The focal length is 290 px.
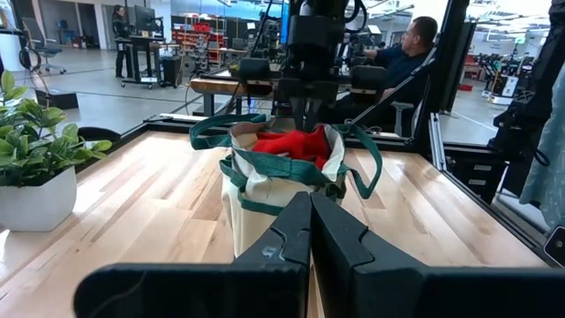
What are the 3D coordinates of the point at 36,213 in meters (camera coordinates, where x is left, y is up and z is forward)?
(0.303, -0.063, 0.345)

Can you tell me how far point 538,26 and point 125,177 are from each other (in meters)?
4.391

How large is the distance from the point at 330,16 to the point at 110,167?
0.478 meters

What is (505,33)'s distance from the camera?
333.3 centimetres

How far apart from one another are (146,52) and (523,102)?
4460 millimetres

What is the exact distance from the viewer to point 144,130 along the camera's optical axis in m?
0.740

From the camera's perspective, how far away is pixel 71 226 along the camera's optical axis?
375mm

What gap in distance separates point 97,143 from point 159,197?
11.9 cm

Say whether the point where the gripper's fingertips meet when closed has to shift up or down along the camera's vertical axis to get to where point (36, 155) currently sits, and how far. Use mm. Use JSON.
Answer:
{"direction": "up", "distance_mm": 27}

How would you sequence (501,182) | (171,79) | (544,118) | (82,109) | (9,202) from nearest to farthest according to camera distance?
1. (9,202)
2. (544,118)
3. (501,182)
4. (82,109)
5. (171,79)

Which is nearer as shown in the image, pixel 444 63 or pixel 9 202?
pixel 9 202

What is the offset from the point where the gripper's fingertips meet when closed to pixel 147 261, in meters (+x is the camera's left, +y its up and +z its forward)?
(0.168, -0.095, 0.219)

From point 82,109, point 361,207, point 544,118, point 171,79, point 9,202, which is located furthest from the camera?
point 171,79

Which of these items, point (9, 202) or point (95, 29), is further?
point (95, 29)

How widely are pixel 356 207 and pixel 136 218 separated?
340 mm

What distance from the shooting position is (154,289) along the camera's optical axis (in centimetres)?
3.5

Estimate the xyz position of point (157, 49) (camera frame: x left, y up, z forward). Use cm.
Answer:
(181.7, 161.1, 405.6)

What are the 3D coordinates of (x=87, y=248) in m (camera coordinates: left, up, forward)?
(0.236, -0.104, 0.339)

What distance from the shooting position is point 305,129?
0.355 metres

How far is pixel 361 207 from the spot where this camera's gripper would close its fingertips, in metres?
0.396

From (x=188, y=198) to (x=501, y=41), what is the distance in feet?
13.947

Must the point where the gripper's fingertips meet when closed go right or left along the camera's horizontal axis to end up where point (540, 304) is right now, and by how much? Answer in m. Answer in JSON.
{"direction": "right", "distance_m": 0.022}

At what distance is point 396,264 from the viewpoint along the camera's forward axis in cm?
5.7

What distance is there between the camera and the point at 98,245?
34.7cm

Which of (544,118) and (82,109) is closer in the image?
(544,118)

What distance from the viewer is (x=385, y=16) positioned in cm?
332.2

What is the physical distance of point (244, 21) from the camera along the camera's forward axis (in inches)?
155.84
